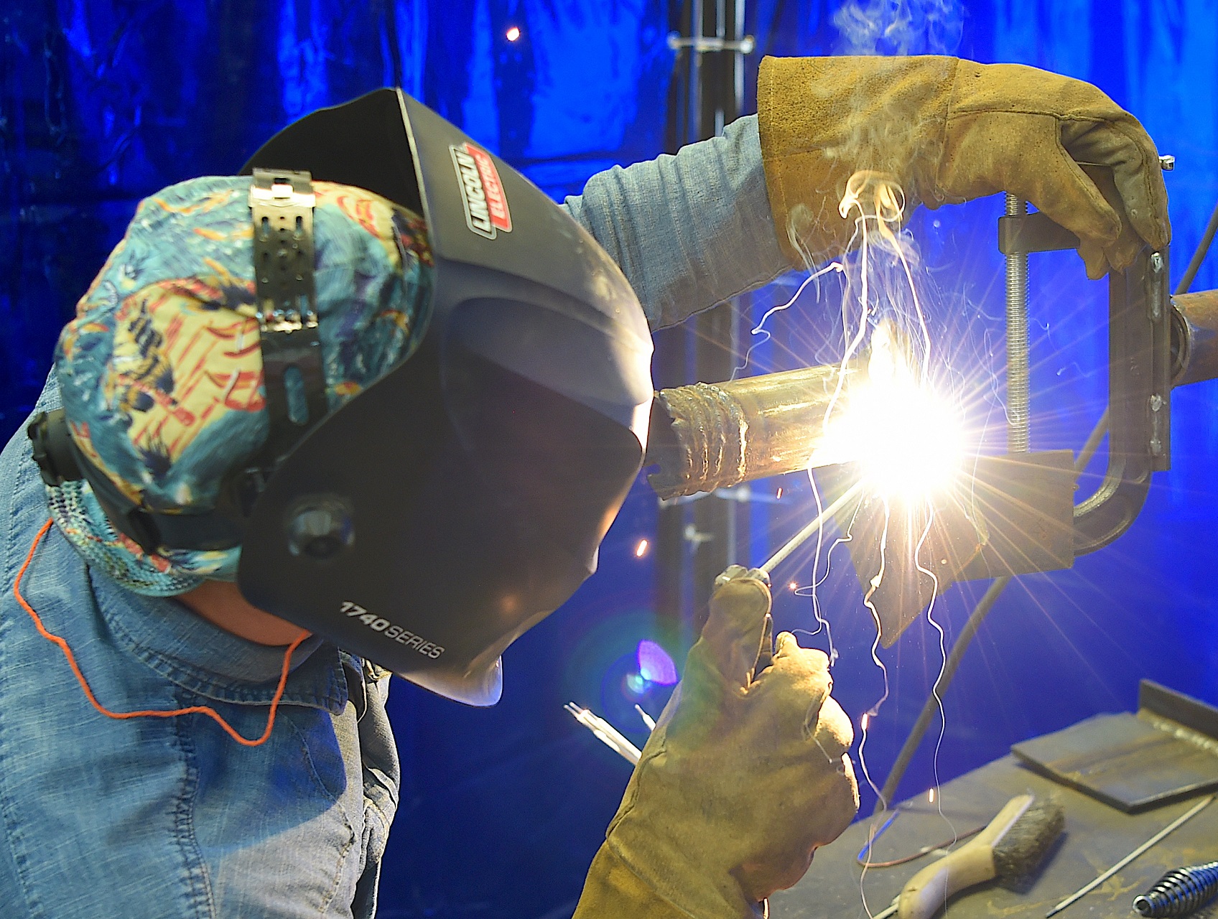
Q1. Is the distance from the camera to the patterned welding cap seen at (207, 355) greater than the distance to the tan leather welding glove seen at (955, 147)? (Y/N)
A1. N.

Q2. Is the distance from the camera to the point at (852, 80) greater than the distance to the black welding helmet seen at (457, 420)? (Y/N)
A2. Y.

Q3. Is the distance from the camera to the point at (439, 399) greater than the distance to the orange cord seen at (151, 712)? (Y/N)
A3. N.

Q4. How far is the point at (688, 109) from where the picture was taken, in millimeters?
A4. The depth is 1324 millimeters.

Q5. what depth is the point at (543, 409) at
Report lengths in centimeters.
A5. Estimated at 65.0 centimeters.

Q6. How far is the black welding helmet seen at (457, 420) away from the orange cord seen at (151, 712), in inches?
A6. 10.3 inches

